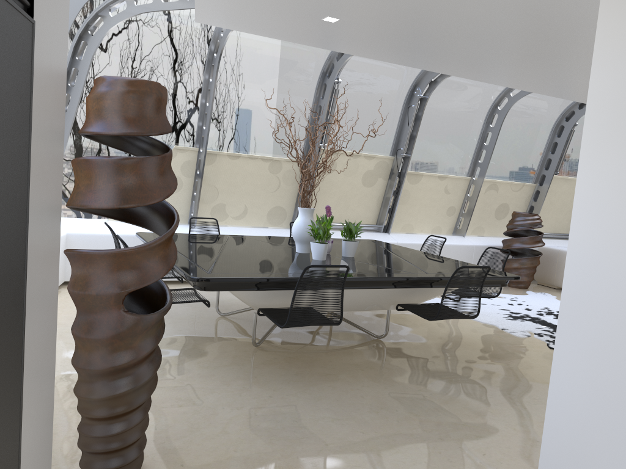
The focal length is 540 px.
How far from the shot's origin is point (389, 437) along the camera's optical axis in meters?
3.18

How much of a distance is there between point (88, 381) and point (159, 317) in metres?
0.41

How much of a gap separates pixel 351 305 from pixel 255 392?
1.37 m

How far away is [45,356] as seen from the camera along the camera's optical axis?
176 cm

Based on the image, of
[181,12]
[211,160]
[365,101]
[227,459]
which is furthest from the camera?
[365,101]

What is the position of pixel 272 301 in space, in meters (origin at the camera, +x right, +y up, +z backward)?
(-0.32, -0.54, -4.32)

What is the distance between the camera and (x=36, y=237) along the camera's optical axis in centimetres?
158

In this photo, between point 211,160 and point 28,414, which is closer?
point 28,414

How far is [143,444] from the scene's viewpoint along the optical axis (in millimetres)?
2580

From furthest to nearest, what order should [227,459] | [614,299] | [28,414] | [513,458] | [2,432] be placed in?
[513,458] → [227,459] → [614,299] → [28,414] → [2,432]

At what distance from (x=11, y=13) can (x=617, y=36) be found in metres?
2.17

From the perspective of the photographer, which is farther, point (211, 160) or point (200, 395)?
point (211, 160)

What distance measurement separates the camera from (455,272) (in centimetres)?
411

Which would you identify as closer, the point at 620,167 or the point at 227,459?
the point at 620,167

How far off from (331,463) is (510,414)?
1502 mm

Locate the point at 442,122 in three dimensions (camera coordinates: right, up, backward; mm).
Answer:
(2022, 1746, -8439)

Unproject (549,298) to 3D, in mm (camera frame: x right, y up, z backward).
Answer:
(3539, -954, -8100)

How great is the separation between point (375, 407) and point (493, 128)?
6.34m

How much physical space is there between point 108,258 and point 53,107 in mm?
763

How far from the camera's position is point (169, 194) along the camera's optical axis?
239 centimetres

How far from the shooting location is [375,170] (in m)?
8.22

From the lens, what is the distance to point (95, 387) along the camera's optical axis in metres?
2.38

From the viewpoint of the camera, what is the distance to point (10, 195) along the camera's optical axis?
4.21ft
